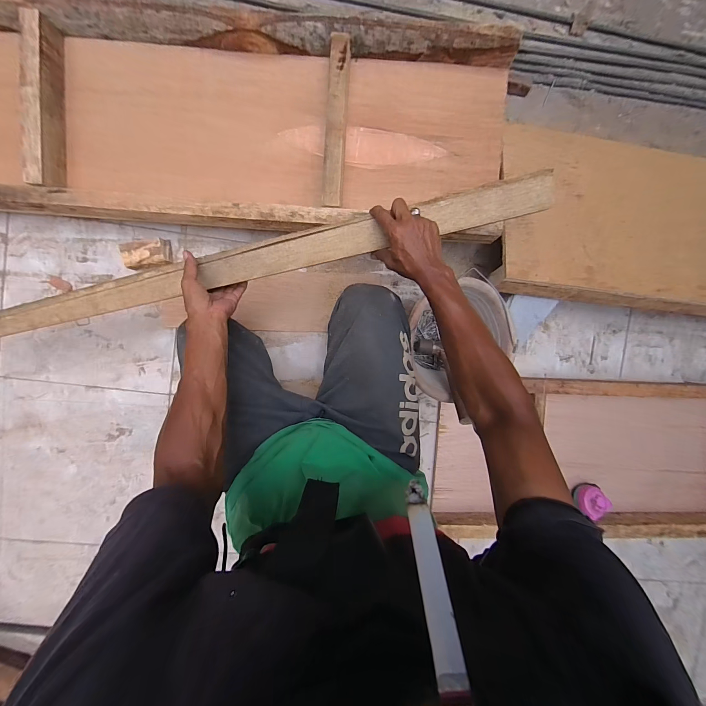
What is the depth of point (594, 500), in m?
0.80
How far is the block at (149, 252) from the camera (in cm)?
73.8
